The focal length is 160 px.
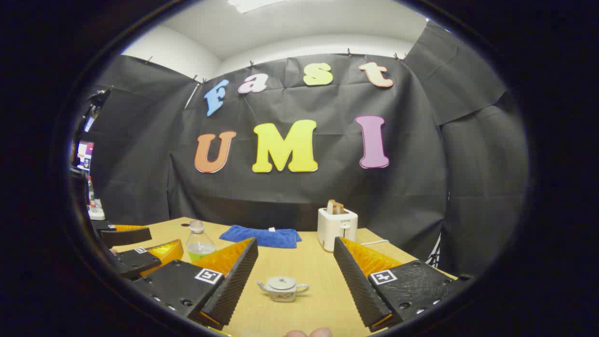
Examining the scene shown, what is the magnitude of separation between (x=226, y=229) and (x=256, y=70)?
1.357 m

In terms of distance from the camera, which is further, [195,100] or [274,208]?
[195,100]

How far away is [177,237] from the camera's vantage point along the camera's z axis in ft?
1.554

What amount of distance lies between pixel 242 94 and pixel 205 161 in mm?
617

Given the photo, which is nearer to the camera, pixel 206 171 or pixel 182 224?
pixel 182 224

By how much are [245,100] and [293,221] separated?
0.954 meters

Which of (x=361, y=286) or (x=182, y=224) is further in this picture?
(x=182, y=224)

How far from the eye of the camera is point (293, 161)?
816 millimetres

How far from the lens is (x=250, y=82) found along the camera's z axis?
3.382 ft

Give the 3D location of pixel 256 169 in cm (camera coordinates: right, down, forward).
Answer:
(-23.2, 0.2, 84.8)

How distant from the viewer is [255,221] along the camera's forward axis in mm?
803

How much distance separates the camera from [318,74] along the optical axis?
92.2cm

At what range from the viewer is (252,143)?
2.906 ft

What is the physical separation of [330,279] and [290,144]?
717 millimetres

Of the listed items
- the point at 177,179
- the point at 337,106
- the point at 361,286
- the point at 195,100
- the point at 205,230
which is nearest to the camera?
the point at 361,286

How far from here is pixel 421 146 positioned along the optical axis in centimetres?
68.1

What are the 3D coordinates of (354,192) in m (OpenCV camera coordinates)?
(0.274, 0.129, 0.741)

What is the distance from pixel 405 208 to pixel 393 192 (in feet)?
0.424

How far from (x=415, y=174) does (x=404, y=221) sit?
0.288 m

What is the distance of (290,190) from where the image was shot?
791 millimetres

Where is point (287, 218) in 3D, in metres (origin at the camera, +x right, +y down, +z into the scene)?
(-0.060, 0.294, 0.780)

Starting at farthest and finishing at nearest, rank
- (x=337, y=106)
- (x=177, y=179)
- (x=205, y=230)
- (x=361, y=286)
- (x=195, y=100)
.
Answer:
(x=195, y=100), (x=177, y=179), (x=337, y=106), (x=205, y=230), (x=361, y=286)

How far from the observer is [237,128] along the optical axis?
93.8cm
